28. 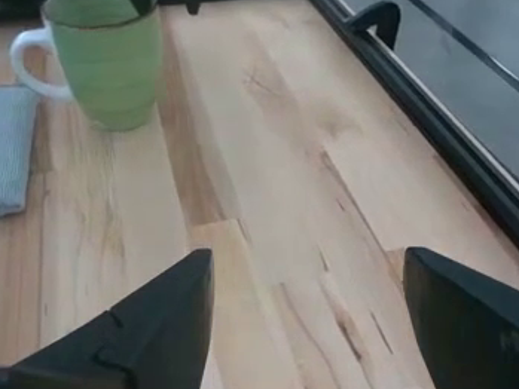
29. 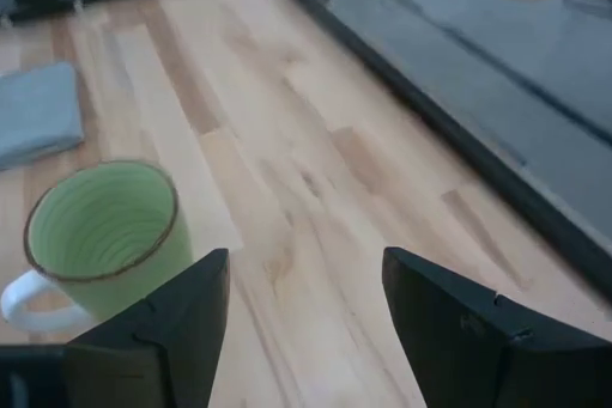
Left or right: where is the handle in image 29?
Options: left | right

left

